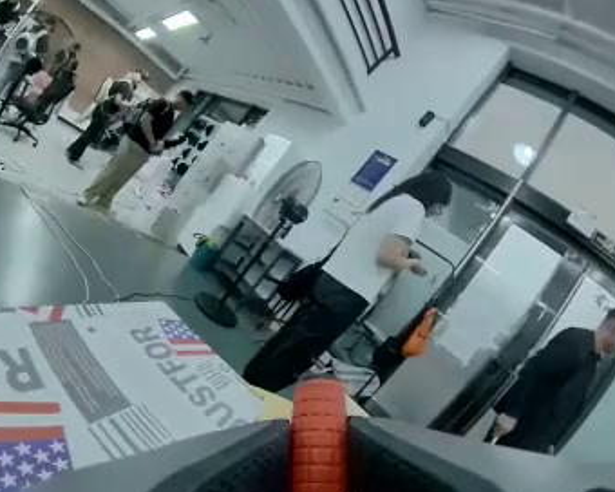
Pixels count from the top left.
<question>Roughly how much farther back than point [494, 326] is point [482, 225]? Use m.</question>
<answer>0.39 m</answer>
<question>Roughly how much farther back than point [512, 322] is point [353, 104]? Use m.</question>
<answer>1.15 m</answer>
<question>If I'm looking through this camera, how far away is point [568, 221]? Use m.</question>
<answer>1.95 m</answer>
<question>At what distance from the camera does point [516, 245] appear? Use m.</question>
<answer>2.19 m</answer>
